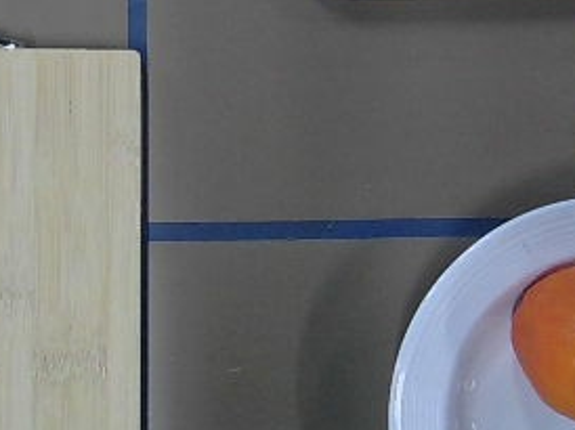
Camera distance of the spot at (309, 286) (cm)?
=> 52.1
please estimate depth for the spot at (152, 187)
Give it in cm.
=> 50.6
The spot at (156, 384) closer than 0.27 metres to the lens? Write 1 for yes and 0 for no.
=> 0
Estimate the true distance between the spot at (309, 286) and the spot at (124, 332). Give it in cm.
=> 10.0
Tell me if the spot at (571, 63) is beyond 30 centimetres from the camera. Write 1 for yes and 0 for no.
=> 1
